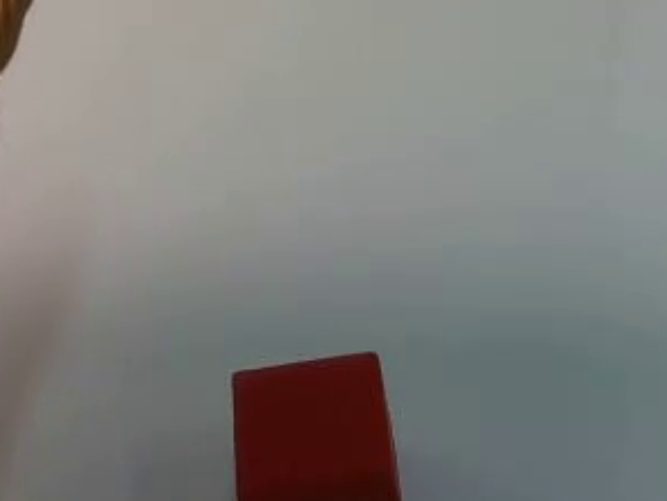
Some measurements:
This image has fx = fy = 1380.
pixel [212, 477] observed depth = 49 cm
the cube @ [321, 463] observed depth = 42 cm
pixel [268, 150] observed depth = 61 cm
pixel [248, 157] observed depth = 61 cm
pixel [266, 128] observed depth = 63 cm
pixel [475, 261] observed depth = 55 cm
